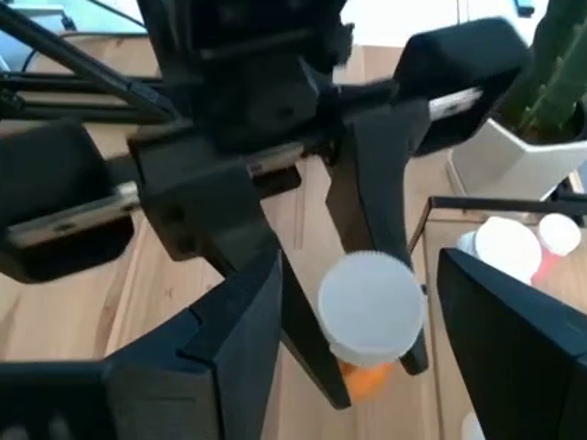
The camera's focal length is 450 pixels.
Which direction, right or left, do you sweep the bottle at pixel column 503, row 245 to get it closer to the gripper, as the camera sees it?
Left
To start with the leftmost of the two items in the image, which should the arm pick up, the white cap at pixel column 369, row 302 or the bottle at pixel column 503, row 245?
The white cap
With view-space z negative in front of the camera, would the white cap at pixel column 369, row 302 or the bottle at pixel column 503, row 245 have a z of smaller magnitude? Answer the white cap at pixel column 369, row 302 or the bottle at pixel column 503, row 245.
The white cap
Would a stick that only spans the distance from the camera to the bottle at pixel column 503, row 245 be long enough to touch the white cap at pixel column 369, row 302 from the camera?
Yes
